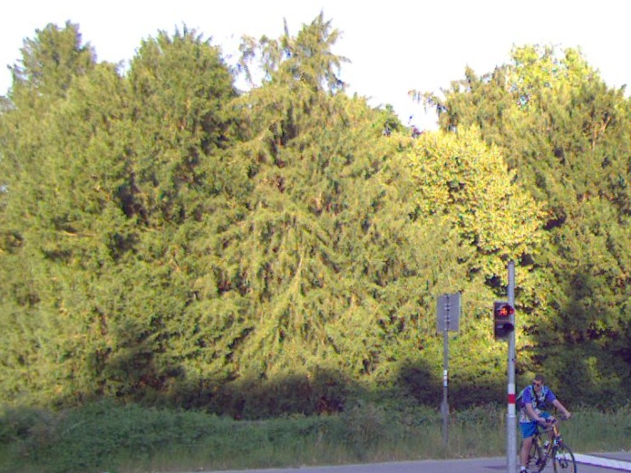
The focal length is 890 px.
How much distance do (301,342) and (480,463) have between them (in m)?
19.2

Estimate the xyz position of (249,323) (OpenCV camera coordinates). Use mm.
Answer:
(-2544, 3404, 36791)

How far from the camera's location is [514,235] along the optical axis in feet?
128

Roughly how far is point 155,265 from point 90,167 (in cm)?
403

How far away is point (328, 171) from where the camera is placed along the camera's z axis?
3616cm

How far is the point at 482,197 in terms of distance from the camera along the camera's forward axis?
127ft

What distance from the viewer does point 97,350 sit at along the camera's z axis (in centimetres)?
3259

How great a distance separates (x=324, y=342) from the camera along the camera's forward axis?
1396 inches

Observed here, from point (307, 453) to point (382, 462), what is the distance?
1.77 metres

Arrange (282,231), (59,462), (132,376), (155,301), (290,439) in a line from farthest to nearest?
(132,376), (282,231), (155,301), (290,439), (59,462)

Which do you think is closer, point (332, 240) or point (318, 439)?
point (318, 439)

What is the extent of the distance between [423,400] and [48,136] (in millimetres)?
18427

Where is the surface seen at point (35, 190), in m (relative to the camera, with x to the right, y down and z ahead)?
(-10.22, -1.49, 36.13)

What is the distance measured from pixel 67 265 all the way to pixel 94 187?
2.93 metres

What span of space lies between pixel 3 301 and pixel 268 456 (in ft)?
88.0

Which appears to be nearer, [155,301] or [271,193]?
[155,301]

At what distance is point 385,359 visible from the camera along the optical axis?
110ft

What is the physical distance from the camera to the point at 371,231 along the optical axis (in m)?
36.8

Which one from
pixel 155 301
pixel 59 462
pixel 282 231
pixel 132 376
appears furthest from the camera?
pixel 132 376

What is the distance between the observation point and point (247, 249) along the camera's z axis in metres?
35.2

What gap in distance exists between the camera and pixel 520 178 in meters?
42.4

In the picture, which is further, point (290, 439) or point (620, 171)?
point (620, 171)

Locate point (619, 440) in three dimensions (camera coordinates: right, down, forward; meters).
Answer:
(7.15, 4.59, 19.95)
